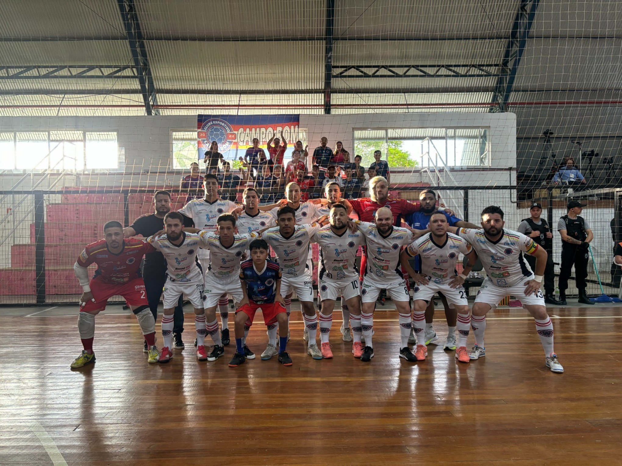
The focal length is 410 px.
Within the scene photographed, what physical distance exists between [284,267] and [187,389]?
187 centimetres

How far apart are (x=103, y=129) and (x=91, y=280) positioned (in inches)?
499

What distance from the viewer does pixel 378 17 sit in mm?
14047

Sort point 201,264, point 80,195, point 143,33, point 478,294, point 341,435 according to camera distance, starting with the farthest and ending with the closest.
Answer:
point 143,33
point 80,195
point 201,264
point 478,294
point 341,435

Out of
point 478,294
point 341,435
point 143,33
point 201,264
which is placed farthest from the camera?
point 143,33

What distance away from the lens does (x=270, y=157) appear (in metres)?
12.5

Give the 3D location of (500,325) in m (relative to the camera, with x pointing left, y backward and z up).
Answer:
(-3.13, -6.73, -1.53)

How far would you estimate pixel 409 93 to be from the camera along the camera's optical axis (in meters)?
16.3

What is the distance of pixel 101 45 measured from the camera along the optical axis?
14.9 m

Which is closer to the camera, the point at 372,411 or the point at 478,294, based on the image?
the point at 372,411

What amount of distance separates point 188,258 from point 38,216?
6.29 m

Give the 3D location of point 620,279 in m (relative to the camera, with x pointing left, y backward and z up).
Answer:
(-7.12, -9.35, -1.07)

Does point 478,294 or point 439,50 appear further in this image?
point 439,50

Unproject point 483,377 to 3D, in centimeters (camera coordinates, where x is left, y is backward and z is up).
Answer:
(-183, -432, -154)

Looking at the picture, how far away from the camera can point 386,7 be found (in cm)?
1370

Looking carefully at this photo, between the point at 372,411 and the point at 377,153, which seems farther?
the point at 377,153

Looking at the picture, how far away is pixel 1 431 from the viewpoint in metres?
3.27

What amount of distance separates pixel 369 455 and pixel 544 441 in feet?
4.37

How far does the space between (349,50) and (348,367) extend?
13401 mm

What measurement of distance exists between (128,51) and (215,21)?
152 inches

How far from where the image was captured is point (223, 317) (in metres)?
5.69

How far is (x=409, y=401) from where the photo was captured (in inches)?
145

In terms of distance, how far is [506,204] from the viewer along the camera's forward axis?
41.9 ft
